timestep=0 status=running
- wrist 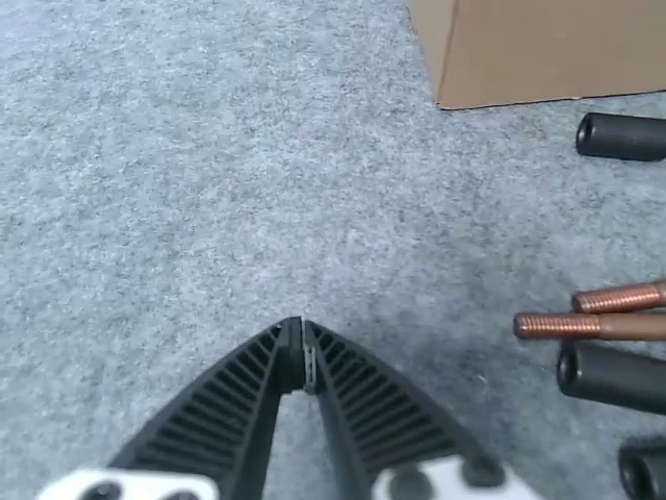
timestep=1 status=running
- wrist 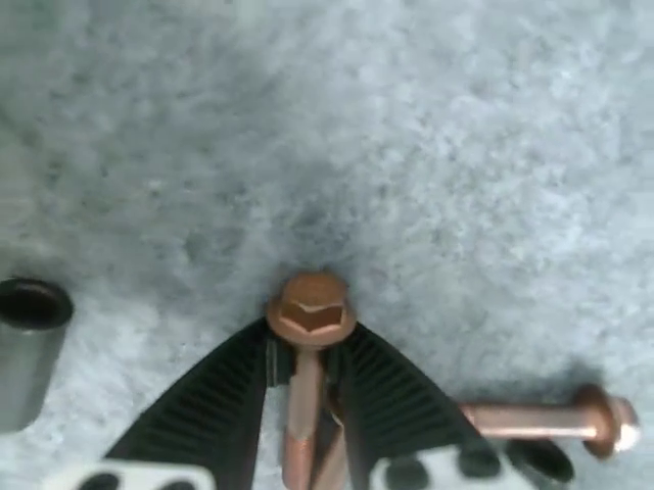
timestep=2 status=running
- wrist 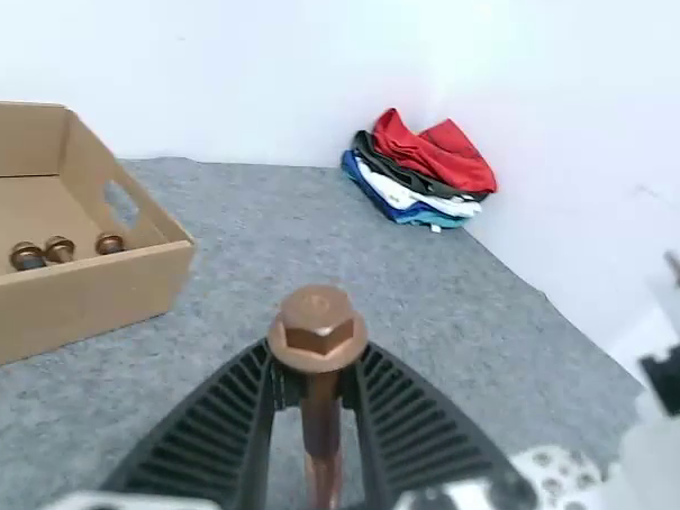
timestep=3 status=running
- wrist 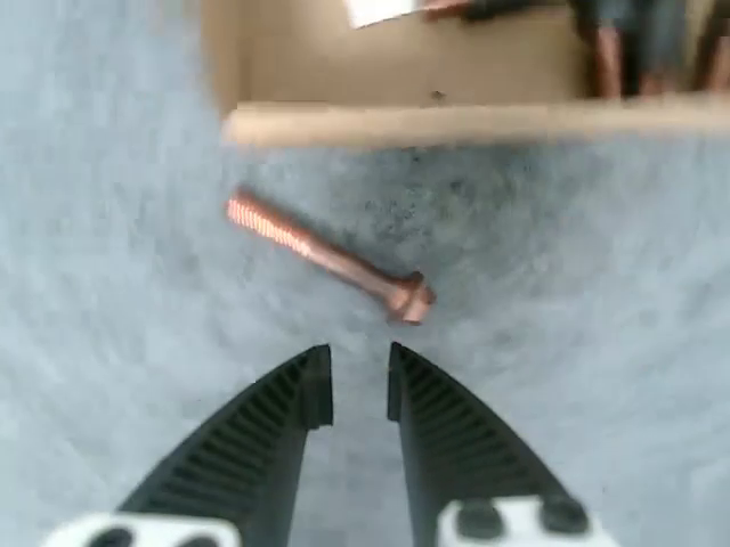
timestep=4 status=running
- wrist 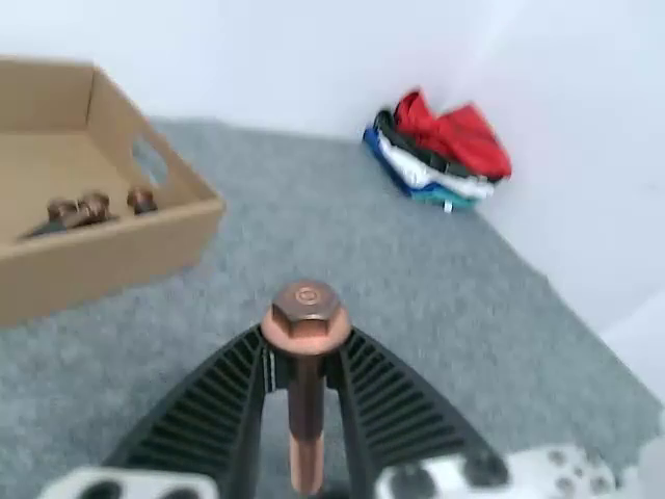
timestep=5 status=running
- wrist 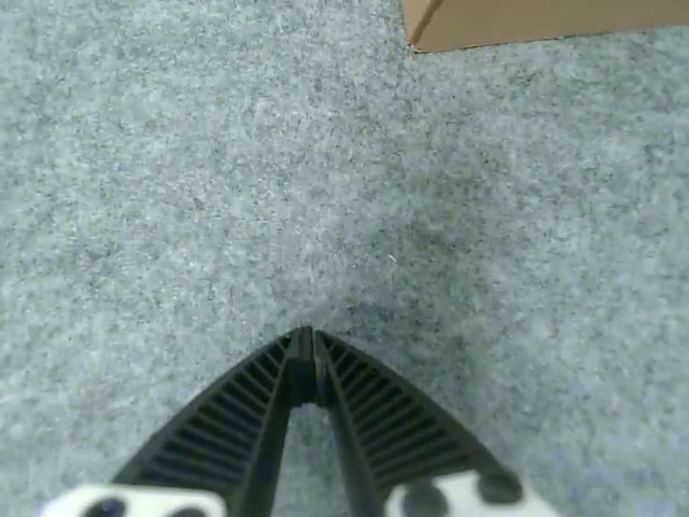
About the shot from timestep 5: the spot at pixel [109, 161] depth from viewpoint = 12.5 centimeters
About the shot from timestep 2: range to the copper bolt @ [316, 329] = 10.5 centimeters
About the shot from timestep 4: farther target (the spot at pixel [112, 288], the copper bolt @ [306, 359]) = the spot at pixel [112, 288]
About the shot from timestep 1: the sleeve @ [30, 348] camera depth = 10.4 centimeters
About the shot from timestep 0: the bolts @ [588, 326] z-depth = 13.1 centimeters
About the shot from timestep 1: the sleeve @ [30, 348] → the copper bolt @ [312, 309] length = 6.3 centimeters
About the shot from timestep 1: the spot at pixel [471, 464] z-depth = 7.5 centimeters
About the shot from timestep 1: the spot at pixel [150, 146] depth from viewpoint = 10.3 centimeters
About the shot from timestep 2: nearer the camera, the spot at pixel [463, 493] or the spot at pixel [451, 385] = the spot at pixel [463, 493]
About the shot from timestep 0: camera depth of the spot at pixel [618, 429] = 13.8 centimeters
